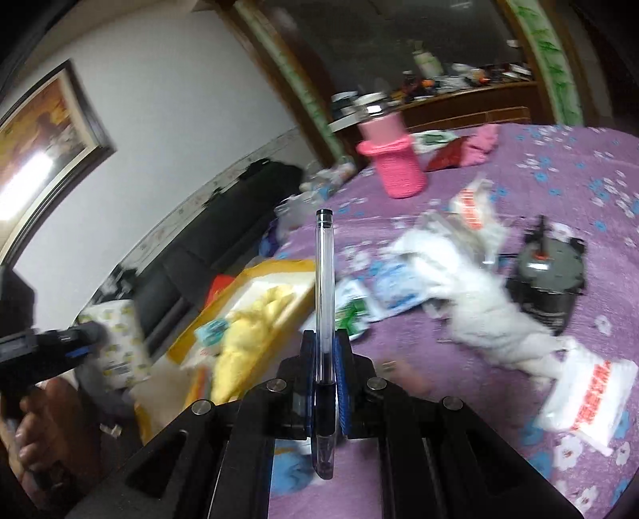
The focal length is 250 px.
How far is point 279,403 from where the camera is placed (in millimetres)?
69

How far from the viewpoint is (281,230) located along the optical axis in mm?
1110

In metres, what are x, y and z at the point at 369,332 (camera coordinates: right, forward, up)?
(0.042, 0.216, -0.056)

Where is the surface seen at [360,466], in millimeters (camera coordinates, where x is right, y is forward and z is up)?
(25, 124, -131)

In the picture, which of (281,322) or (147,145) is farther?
(147,145)

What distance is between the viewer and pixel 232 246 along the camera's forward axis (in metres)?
1.180

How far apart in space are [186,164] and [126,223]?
0.489m

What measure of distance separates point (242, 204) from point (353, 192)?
0.913m

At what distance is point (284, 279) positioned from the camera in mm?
349

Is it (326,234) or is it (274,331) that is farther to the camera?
(274,331)

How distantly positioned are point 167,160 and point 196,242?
56.1cm

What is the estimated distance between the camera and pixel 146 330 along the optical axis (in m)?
0.893

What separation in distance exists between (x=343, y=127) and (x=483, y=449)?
1468 mm

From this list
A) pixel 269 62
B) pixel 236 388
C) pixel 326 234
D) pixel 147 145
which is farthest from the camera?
pixel 269 62

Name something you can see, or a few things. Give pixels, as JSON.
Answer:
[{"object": "slim clear pen", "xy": [324, 288]}]

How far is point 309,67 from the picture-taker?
43.99 inches

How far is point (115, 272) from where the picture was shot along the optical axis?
2.977 ft

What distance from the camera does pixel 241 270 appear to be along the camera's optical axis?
1180 mm
